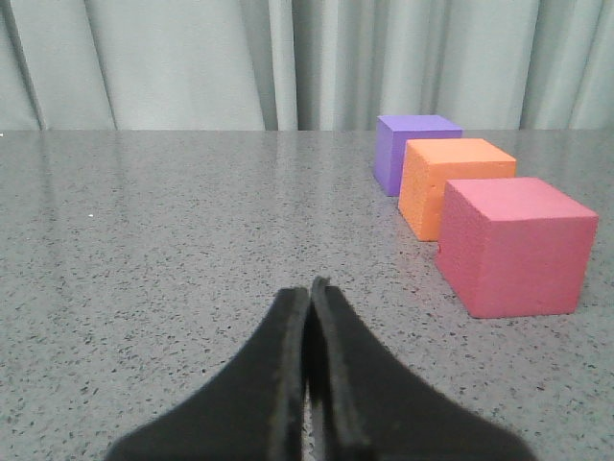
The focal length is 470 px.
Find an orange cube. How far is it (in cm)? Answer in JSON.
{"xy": [434, 162], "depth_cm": 32.0}
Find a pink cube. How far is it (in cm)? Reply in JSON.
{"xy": [516, 239], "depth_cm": 23.8}
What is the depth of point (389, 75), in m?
0.633
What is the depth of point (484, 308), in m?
0.254
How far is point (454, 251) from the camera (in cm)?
27.7
